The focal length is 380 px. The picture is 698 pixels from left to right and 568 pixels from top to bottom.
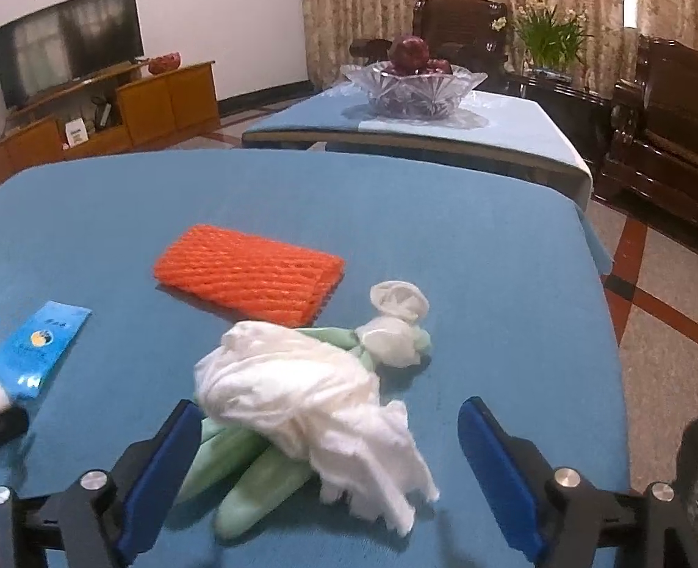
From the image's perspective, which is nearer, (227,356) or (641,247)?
(227,356)

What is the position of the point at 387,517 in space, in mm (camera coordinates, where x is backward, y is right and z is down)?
(-117, 15, 84)

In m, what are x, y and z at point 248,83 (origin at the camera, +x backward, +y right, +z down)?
(-3.175, -0.943, -1.947)

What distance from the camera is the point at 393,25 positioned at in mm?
2657

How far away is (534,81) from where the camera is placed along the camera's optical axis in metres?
1.65

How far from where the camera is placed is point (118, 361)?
198 millimetres

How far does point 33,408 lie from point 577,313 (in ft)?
1.19

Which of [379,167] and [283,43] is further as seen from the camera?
[283,43]

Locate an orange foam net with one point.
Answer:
(251, 275)

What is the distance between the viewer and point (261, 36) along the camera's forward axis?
9.889ft

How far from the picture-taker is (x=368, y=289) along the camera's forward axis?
0.801 ft

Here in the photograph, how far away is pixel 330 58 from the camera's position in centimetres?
331.4

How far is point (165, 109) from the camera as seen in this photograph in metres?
2.37

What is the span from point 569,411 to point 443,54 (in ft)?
6.98

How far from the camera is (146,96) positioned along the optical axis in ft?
7.23

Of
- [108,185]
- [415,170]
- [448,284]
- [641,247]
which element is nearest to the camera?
[448,284]

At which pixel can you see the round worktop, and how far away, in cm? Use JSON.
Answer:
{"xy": [482, 226], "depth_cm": 30.7}

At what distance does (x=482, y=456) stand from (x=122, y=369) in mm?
202

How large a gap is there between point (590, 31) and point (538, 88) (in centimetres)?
75.2
